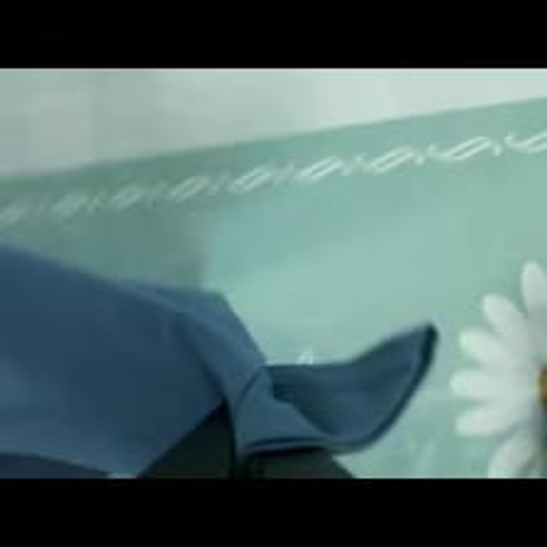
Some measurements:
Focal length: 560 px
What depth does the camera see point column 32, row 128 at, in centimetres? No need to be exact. ~33 centimetres
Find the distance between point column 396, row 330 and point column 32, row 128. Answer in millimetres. ~239 millimetres
